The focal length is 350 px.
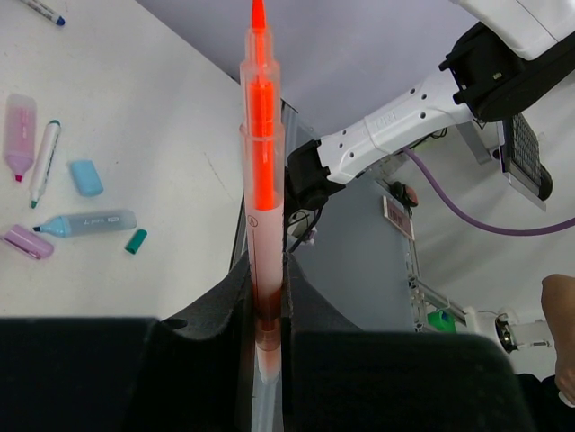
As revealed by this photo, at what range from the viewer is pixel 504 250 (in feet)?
4.633

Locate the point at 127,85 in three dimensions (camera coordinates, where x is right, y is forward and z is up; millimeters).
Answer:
(-229, 502, 190)

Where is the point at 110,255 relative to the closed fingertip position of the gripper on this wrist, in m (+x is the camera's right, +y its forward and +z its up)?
(-0.192, 0.246, -0.024)

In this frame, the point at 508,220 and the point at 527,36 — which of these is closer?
the point at 527,36

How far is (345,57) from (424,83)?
0.325m

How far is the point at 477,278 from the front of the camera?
1.611 m

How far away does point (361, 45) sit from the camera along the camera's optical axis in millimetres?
677

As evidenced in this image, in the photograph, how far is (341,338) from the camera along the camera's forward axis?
34mm

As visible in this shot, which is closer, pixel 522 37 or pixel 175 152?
pixel 522 37

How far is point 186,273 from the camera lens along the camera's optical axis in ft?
1.495

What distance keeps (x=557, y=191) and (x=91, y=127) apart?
1289 mm

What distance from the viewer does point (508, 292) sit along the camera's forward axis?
1.679 metres

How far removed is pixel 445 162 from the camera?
3.370 ft

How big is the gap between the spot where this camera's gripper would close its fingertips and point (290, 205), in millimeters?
408

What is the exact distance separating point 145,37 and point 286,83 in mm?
294

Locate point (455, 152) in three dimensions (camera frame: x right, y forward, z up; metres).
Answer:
(0.479, 0.992, 0.186)

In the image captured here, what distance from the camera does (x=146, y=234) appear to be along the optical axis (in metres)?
0.430

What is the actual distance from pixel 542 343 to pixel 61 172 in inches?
43.68

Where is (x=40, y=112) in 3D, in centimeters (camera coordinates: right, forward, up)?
(-28.2, 40.0, 12.1)

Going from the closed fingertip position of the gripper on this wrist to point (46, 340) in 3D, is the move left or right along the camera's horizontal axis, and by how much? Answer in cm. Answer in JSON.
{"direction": "left", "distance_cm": 1.8}

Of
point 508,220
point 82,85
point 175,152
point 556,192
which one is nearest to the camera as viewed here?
point 82,85

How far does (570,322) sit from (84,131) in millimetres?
1049

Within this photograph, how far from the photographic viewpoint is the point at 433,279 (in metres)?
1.622

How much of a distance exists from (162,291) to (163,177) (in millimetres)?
159

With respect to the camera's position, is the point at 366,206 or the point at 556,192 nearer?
the point at 366,206

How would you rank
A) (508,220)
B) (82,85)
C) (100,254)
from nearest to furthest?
(100,254) < (82,85) < (508,220)

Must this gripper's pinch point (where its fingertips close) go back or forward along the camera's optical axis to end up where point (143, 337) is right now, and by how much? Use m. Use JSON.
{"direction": "back", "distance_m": 0.111}
